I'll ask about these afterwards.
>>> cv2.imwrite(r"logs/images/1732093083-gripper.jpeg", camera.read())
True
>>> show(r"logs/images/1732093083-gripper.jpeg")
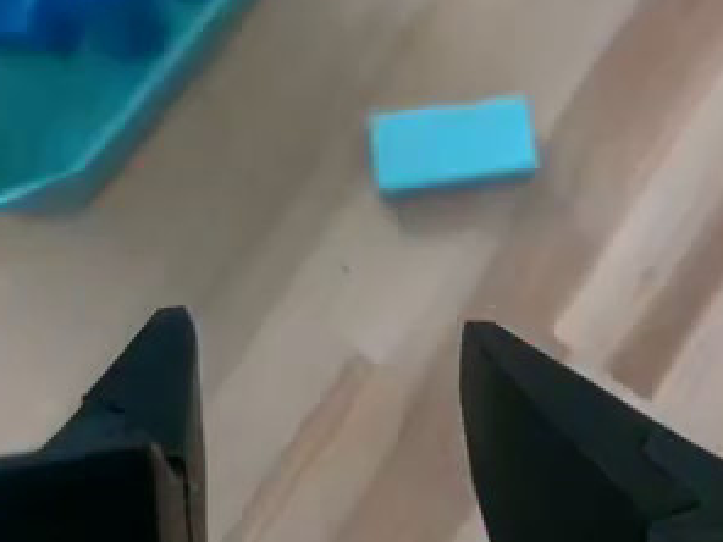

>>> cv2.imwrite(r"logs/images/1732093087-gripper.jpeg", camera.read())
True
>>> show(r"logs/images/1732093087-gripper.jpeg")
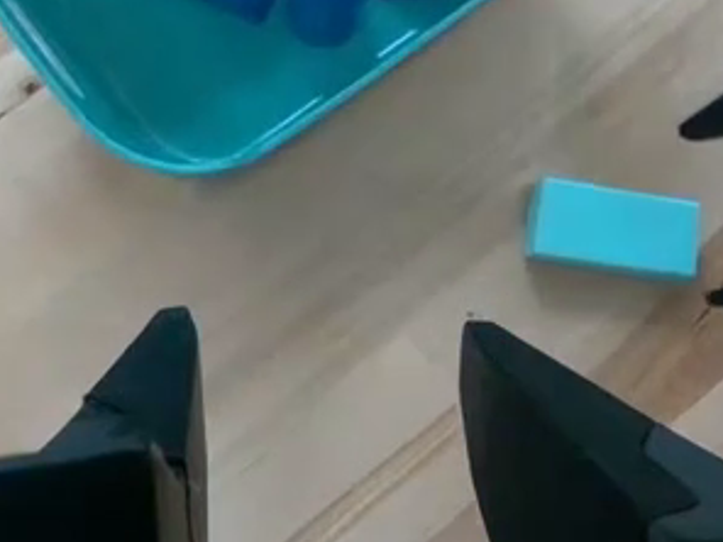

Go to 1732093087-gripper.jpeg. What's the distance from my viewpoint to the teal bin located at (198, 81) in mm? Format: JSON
{"answer_mm": 300}
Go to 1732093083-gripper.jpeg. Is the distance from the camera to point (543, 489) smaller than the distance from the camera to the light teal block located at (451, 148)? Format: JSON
{"answer": true}
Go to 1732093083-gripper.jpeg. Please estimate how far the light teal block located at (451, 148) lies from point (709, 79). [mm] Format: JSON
{"answer_mm": 114}
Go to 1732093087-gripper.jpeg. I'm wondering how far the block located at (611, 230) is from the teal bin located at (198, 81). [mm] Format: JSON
{"answer_mm": 166}
